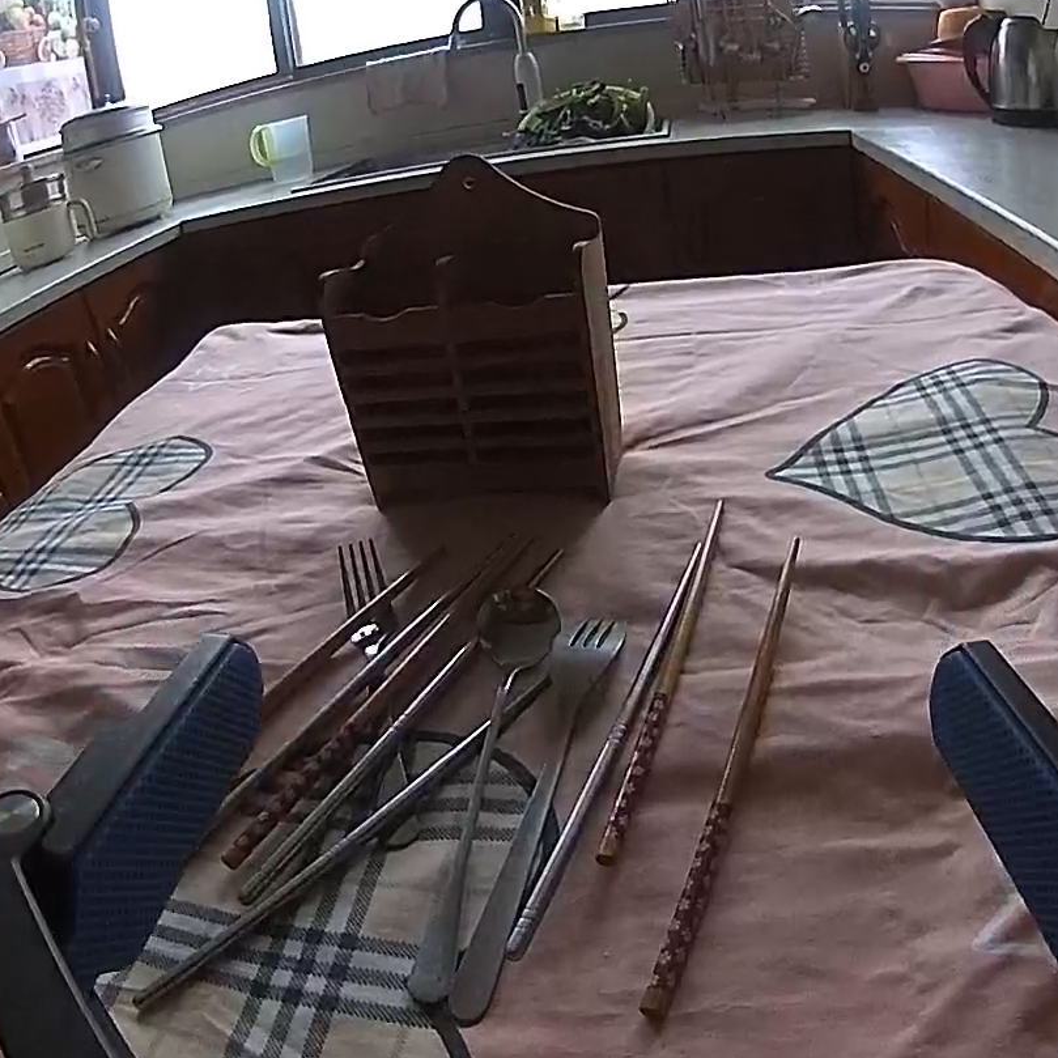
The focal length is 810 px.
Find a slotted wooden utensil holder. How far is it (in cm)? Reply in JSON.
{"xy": [477, 349], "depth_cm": 41.2}
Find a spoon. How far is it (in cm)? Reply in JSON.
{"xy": [515, 623], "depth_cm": 32.0}
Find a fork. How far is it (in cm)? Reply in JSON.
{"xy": [357, 570], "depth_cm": 39.4}
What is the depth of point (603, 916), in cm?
21.2
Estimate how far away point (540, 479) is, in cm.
44.1
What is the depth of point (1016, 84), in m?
1.318
